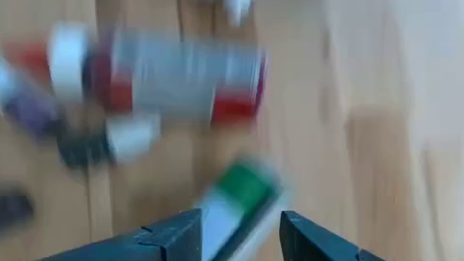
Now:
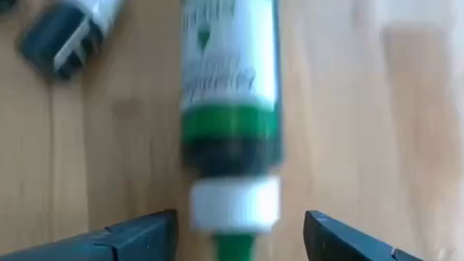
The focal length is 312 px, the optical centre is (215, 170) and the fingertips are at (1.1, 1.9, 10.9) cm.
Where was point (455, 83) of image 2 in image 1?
[411, 162]
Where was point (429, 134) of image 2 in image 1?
[386, 205]
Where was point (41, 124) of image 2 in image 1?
[81, 204]
